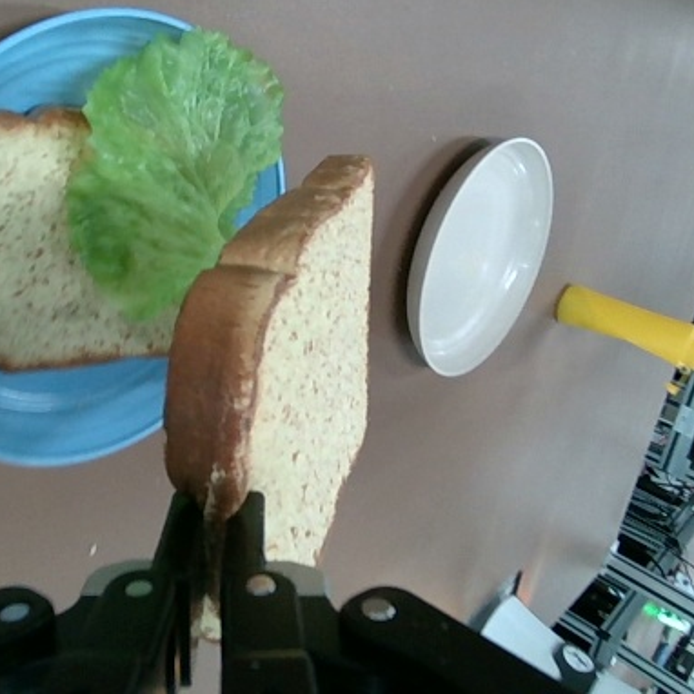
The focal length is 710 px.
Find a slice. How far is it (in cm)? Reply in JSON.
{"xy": [2, 295], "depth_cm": 27.2}
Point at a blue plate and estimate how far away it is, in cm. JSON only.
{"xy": [46, 416], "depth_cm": 31.4}
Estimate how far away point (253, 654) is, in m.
0.093
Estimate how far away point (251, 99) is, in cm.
30.1
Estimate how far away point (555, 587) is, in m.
1.244
